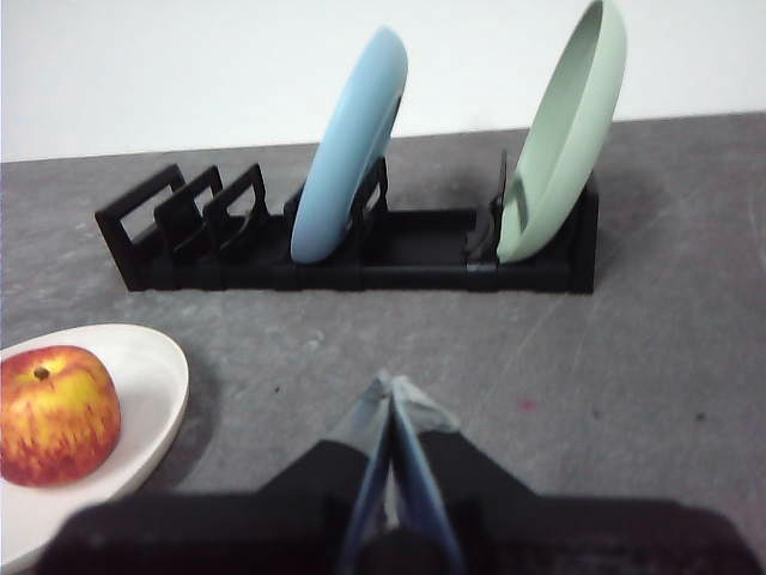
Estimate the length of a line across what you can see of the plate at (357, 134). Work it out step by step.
Actual size: about 17.8 cm
Edge pixels: (301, 262), (399, 39)
Size in the image = sqrt((399 - 301)^2 + (262 - 39)^2) = 244 px
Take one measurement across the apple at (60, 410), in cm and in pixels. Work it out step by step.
Actual size: about 7.5 cm
Edge pixels: (60, 345), (60, 483)
Size in the image = 483 - 345 = 138 px
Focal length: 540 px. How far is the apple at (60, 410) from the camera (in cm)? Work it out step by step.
Depth = focal length * actual size / size in the image = 540 * 7.5 / 138 = 29.3 cm
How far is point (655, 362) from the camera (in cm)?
33.0
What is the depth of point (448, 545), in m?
0.074
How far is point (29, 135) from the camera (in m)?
0.886
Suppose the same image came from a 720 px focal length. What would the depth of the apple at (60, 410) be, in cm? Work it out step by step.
Depth = focal length * actual size / size in the image = 720 * 7.5 / 138 = 39.1 cm
